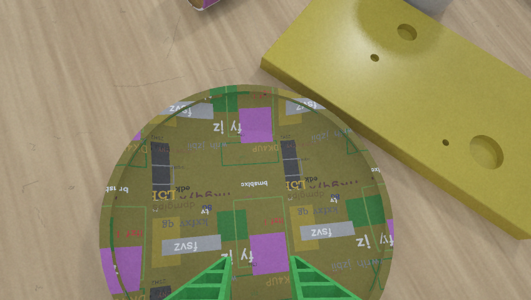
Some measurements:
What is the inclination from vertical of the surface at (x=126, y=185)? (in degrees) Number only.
52
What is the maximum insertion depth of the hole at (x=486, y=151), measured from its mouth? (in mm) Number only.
5
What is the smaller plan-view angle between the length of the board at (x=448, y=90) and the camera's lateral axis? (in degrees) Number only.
34
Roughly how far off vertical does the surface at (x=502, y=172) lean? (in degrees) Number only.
90
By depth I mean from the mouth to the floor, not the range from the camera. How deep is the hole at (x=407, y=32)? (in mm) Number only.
5
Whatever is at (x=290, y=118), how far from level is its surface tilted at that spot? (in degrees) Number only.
28
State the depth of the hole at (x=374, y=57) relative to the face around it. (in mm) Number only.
4
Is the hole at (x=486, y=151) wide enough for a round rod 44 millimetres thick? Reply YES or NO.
NO
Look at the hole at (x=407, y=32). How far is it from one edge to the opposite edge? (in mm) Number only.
15
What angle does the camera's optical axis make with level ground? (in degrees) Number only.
68
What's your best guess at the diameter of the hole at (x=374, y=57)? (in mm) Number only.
7
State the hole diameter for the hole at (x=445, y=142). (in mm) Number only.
5
